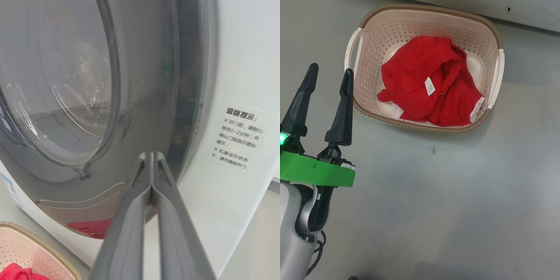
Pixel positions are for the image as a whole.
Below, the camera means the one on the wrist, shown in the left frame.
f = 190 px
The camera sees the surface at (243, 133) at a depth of 139 mm.
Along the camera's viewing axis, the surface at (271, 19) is 107 mm out.
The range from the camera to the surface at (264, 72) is 118 mm.
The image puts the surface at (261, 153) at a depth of 136 mm.
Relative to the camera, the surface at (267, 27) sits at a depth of 109 mm.
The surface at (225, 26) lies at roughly 121 mm from the camera.
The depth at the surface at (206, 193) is 175 mm.
